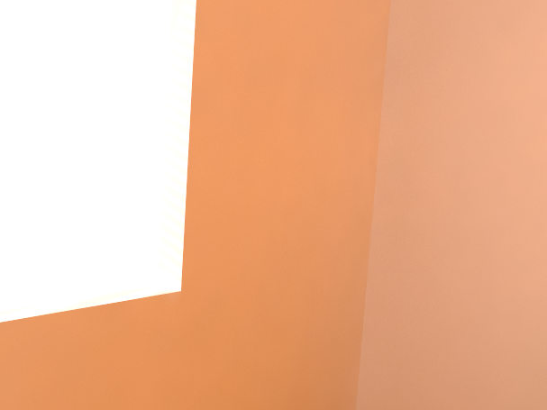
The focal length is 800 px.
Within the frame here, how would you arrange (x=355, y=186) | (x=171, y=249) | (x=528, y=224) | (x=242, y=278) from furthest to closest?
(x=355, y=186) > (x=528, y=224) > (x=242, y=278) > (x=171, y=249)

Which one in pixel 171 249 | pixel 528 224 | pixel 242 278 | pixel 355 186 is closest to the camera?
pixel 171 249

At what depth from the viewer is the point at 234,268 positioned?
2.66 meters

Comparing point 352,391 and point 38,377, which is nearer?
point 38,377

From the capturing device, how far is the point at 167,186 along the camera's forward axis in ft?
8.14

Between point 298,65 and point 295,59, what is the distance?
3cm

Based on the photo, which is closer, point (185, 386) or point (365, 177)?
point (185, 386)

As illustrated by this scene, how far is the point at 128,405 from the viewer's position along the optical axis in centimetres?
233

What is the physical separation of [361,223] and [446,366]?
0.67 m

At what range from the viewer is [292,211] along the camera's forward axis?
2.89 metres

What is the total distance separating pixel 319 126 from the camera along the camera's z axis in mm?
2963

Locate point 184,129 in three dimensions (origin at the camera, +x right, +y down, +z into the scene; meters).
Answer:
(-0.27, -0.23, 2.43)

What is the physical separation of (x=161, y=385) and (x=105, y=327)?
319 mm

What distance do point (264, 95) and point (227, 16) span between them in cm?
31

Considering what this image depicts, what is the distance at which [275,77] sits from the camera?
8.92 feet

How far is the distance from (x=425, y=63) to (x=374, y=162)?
0.45m

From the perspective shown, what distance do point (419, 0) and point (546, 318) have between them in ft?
4.38

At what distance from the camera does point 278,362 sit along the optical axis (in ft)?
9.58

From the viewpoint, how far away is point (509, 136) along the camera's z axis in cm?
299

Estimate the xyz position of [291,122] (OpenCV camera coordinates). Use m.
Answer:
(0.06, -0.29, 2.82)

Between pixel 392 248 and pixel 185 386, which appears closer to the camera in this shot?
pixel 185 386

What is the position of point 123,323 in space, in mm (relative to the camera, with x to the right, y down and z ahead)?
(-427, 338, 2286)

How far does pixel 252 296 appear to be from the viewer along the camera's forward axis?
2.75 m
